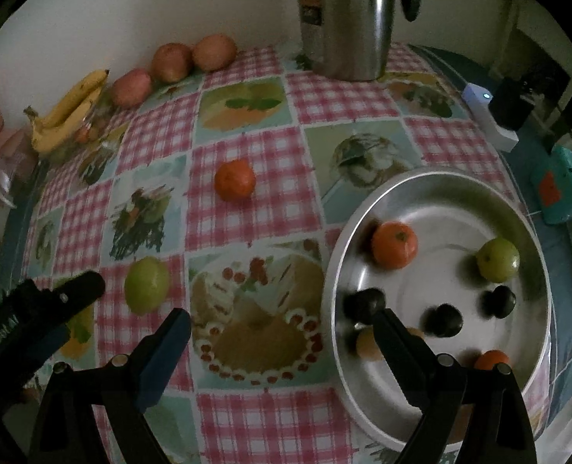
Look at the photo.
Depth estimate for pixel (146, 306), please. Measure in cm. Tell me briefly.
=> 16.2 cm, roughly.
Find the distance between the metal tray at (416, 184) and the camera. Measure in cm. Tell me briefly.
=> Maybe 17.0 cm.
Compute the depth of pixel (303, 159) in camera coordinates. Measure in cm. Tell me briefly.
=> Roughly 22.2 cm.
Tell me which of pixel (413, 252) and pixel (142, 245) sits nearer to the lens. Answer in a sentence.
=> The closer one is pixel (413, 252).
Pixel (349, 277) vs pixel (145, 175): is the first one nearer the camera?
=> Yes
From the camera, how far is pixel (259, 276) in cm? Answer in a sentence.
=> Its depth is about 18.5 cm.
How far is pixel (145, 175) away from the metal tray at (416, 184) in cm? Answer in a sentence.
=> I'd say 28.4 cm.
